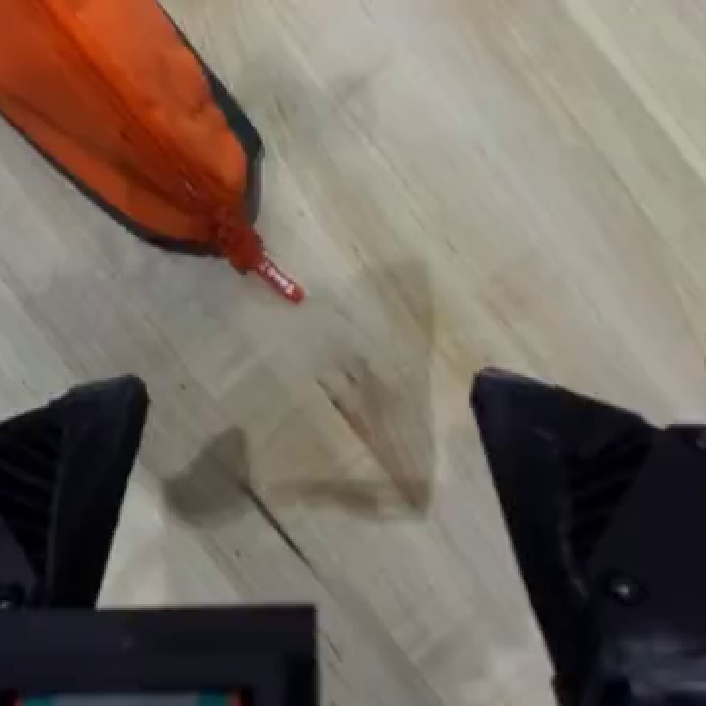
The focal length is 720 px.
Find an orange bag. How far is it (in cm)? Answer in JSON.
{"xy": [85, 67], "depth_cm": 26.8}
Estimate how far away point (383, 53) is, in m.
0.37
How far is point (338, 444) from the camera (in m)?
0.35
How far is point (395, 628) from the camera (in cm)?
34.9
